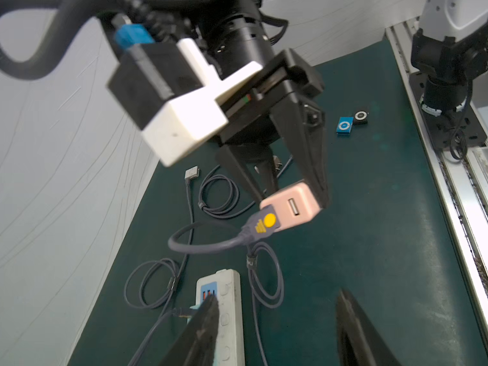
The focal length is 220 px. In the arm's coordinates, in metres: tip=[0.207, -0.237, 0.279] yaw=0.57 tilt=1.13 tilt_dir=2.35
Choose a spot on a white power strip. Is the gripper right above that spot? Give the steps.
White power strip: at (220, 284)
Where the gripper would land: (347, 334)
Error right in the image ≈ -0.193 m
Error up in the image ≈ 0.071 m
Image right, in the arm's axes = (cos(yaw), sin(yaw)) = (cos(0.57), sin(0.57)) = (0.842, 0.540)
Image up, in the arm's axes = (-sin(yaw), cos(yaw)) = (-0.540, 0.842)
Move = error right × image right + error up × image up = -0.193 × (0.842, 0.540) + 0.071 × (-0.540, 0.842) = (-0.201, -0.044) m
Target = tip + move = (0.207, -0.237) + (-0.201, -0.044) = (0.006, -0.281) m
Distance to move = √((-0.201)² + (-0.044)²) = 0.206 m
Lined up (within 0.02 m)? 0.206 ≥ 0.02, so no
